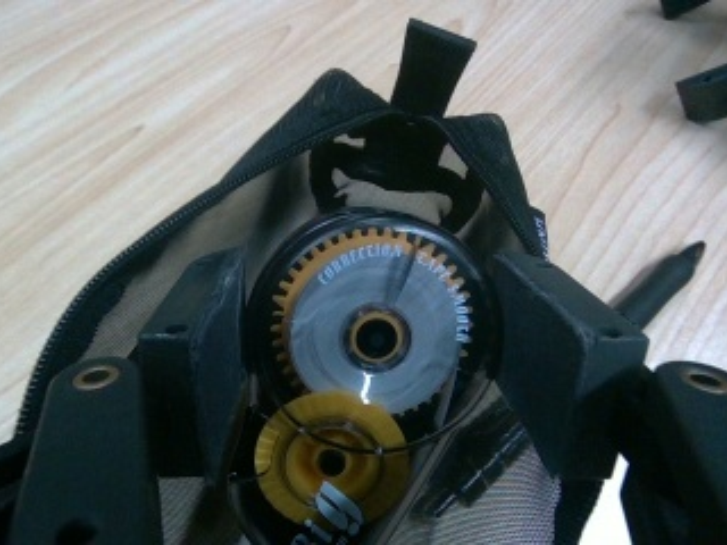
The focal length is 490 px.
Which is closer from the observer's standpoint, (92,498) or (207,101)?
(92,498)

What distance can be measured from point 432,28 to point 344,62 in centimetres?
12.8

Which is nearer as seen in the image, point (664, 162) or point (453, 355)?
point (453, 355)

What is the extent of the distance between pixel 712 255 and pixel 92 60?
0.293 m

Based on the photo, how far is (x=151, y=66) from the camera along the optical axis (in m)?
0.236

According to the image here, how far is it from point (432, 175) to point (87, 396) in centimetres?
12.5

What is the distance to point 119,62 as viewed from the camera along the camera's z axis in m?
0.236

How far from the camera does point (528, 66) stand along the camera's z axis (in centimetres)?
25.6

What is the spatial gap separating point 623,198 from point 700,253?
3.6cm

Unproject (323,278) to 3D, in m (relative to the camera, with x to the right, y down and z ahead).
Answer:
(-0.008, 0.001, 0.092)

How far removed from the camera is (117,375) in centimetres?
6.6

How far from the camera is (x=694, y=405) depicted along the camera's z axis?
0.066 metres

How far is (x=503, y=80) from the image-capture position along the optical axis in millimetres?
249

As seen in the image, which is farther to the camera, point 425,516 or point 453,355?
point 425,516

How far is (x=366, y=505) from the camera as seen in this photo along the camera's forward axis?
90 millimetres

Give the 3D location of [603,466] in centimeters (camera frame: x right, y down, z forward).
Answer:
(3.7, 3.0, 8.0)

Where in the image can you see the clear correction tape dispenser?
(375, 341)

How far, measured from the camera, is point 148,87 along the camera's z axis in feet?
0.752
